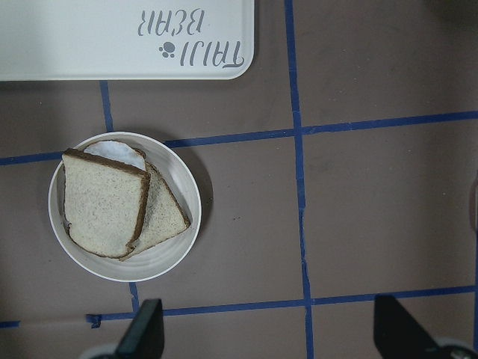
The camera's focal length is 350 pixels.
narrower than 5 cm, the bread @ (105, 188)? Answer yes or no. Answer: No.
